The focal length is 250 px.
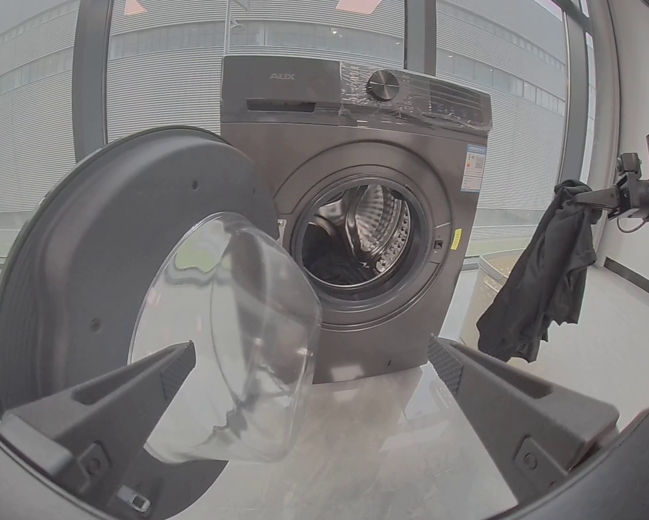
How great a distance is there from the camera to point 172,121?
837 mm

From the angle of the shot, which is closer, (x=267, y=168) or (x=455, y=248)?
(x=267, y=168)

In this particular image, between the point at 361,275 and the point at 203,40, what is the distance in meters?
1.137

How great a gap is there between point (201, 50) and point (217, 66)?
106 millimetres

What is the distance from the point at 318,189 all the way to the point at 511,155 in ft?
4.979

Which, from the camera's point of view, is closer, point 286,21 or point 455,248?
point 455,248

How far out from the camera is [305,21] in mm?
749

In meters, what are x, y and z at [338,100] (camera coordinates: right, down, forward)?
(0.029, -0.276, 0.374)

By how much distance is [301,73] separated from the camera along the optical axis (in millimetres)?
347

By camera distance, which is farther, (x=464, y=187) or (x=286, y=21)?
(x=286, y=21)

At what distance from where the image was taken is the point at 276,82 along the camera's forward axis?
0.344 metres

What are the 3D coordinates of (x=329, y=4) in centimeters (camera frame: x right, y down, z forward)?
(4.6, -109.5, 72.7)

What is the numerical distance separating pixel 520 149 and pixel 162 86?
2.030m

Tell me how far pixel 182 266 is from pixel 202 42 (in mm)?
1117

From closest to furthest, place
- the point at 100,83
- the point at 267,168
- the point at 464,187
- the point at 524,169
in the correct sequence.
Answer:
the point at 267,168 < the point at 464,187 < the point at 100,83 < the point at 524,169

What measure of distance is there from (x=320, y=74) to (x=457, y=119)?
0.299 metres

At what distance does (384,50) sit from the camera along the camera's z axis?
865 millimetres

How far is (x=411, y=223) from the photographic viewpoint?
1.870 ft

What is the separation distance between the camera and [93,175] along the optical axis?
0.341 ft

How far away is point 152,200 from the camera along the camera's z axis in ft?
0.464

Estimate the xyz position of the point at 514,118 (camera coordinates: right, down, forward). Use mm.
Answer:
(1194, -810, 1141)

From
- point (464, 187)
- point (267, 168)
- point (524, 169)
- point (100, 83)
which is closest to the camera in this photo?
point (267, 168)

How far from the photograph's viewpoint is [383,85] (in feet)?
1.229
